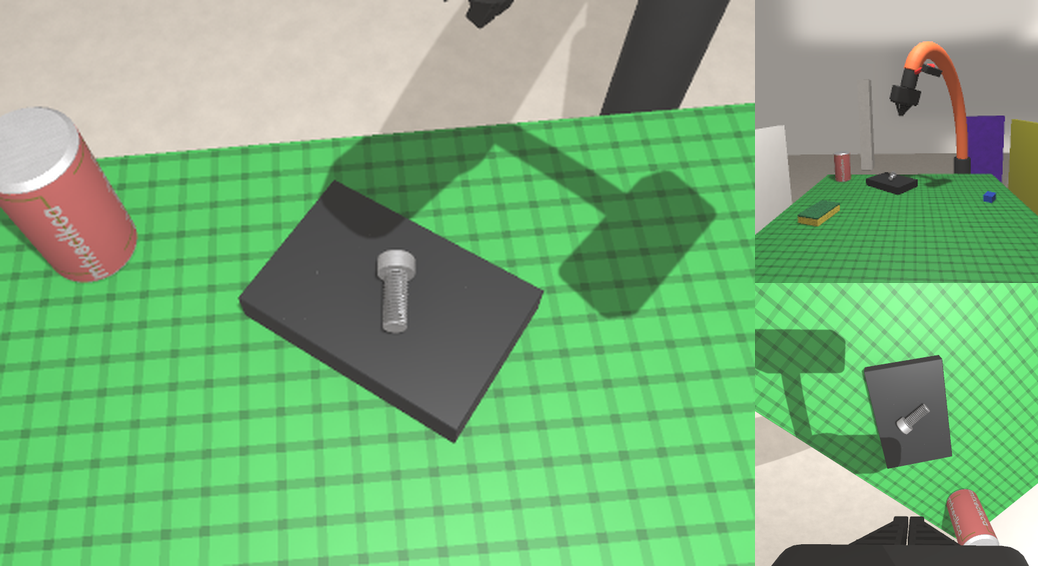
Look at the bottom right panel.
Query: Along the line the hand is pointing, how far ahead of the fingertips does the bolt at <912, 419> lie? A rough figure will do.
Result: About 23 centimetres
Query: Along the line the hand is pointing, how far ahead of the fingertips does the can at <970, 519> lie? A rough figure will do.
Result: About 25 centimetres
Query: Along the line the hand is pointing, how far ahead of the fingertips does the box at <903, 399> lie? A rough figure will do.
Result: About 24 centimetres
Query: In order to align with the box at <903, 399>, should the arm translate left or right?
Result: Left
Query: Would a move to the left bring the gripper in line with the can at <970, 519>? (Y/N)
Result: N
